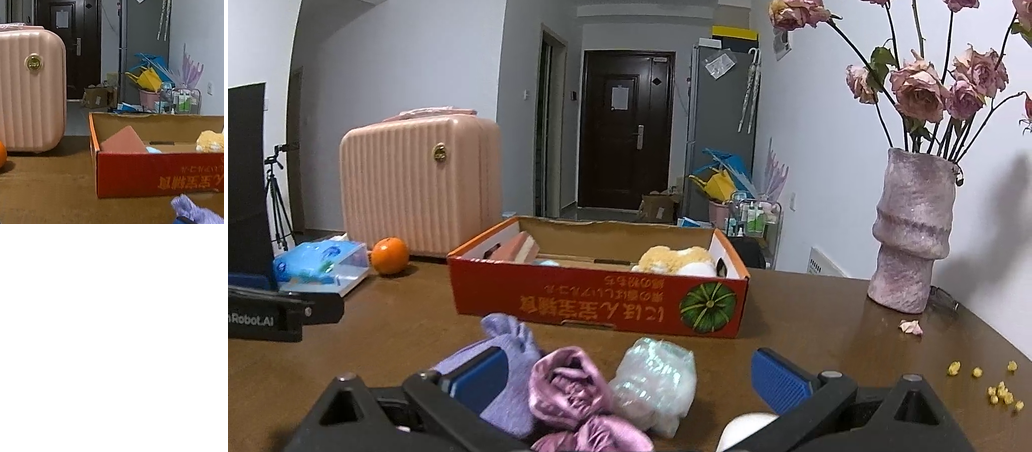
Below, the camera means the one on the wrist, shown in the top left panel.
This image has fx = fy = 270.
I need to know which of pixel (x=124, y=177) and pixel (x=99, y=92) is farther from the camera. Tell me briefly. My answer is pixel (x=99, y=92).
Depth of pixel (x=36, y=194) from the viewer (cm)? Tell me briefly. I'd estimate 36 centimetres.
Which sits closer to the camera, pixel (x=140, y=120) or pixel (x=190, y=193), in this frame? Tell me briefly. Should be pixel (x=190, y=193).
